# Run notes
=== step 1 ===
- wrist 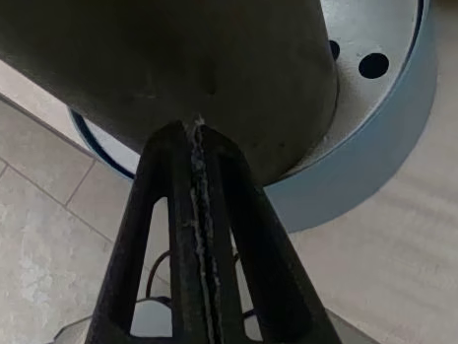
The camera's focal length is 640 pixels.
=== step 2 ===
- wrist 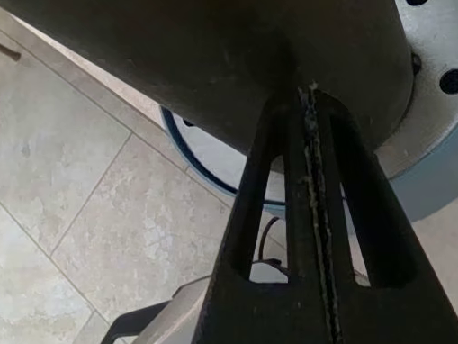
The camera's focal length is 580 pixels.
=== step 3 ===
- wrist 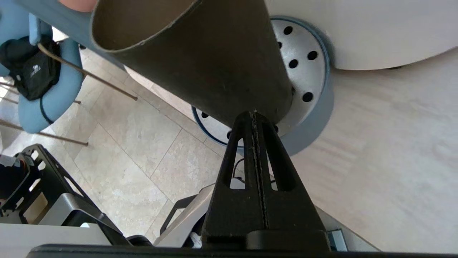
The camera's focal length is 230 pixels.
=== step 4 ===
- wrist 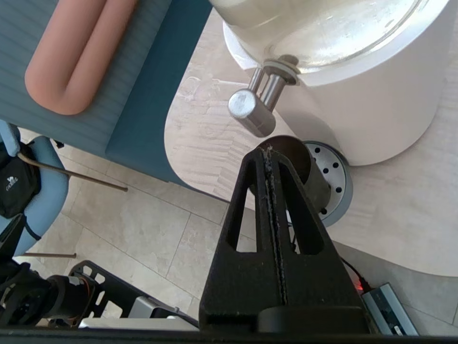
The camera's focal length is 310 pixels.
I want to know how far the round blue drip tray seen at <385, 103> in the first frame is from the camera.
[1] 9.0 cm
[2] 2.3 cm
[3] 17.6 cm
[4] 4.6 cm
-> [3] 17.6 cm
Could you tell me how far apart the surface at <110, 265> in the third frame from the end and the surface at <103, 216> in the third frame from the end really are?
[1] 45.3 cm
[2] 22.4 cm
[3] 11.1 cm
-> [3] 11.1 cm
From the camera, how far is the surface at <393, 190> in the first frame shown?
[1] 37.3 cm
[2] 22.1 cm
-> [2] 22.1 cm
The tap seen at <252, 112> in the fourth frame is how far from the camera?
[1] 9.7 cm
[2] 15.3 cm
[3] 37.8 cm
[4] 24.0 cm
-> [4] 24.0 cm
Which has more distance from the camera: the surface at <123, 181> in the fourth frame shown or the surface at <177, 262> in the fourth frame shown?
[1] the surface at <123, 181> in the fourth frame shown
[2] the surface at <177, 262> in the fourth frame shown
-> [1] the surface at <123, 181> in the fourth frame shown
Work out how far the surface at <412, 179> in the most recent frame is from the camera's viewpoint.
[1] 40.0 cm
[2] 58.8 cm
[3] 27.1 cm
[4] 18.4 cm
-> [1] 40.0 cm
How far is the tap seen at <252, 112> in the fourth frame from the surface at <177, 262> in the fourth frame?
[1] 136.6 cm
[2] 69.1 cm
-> [1] 136.6 cm
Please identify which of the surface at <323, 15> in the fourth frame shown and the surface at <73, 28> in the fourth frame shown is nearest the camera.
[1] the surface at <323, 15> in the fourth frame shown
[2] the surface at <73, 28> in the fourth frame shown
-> [1] the surface at <323, 15> in the fourth frame shown
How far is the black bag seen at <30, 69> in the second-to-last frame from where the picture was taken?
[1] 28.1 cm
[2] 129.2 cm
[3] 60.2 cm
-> [2] 129.2 cm
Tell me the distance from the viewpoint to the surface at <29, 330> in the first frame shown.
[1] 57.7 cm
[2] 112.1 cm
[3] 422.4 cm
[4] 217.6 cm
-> [2] 112.1 cm
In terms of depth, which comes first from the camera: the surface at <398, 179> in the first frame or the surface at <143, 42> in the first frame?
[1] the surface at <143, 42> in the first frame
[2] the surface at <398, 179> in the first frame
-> [1] the surface at <143, 42> in the first frame
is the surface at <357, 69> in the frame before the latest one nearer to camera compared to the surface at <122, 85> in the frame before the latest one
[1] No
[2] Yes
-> [2] Yes
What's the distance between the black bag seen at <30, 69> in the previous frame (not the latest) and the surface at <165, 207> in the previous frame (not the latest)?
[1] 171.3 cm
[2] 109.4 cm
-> [2] 109.4 cm
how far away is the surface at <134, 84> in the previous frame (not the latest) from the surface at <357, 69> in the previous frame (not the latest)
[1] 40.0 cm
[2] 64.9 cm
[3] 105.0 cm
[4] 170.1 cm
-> [4] 170.1 cm
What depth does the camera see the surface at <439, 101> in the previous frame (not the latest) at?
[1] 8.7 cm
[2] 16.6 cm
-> [2] 16.6 cm
